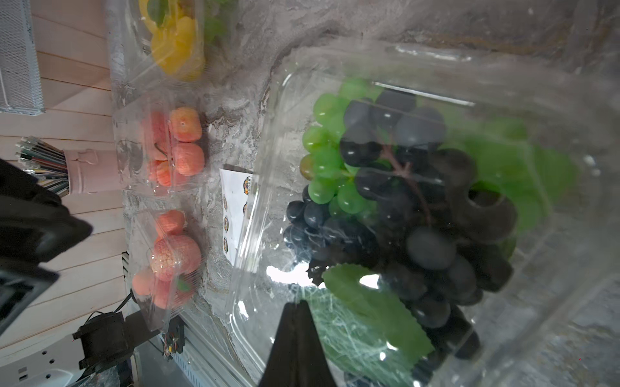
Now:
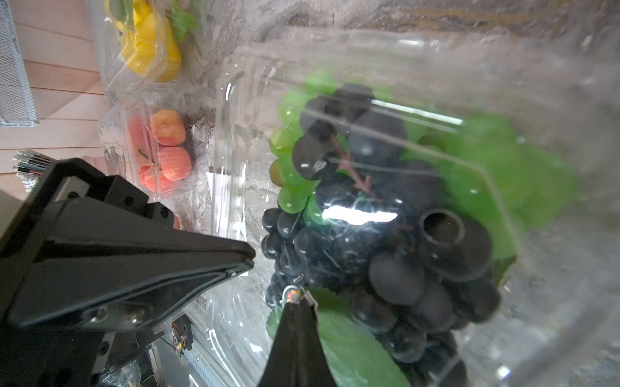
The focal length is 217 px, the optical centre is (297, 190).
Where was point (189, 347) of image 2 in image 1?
[180, 350]
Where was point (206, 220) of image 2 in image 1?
[214, 217]
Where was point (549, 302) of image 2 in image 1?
[546, 288]
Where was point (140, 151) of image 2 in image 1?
[155, 145]
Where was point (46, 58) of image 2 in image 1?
[58, 50]
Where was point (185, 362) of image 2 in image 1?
[171, 369]
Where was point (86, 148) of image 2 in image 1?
[86, 142]
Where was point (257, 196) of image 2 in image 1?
[273, 194]
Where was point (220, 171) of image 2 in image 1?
[234, 169]
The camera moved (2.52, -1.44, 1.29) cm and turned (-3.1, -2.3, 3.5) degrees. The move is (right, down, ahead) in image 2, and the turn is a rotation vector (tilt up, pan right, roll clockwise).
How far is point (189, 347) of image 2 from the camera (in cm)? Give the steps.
In image 1: (180, 350)
Lens distortion: small, but non-square pixels can throw off triangulation
Estimated depth: about 47.2 cm
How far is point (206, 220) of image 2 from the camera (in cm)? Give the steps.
In image 1: (214, 217)
Lens distortion: small
Corrected for the turn = (214, 217) rotated by (3.1, 2.3, -3.5) degrees = (226, 209)
Shift in x = 226 - 206 = 20 px
Pixels from centre = 226 - 297 = -71 px
Depth = (focal length * move right - pixels from centre * move ahead) / shift = (217 * 2.52 - (-71) * 1.29) / 20 = (546.84 - (-91.59)) / 20 = 638.43 / 20 = 31.9 cm
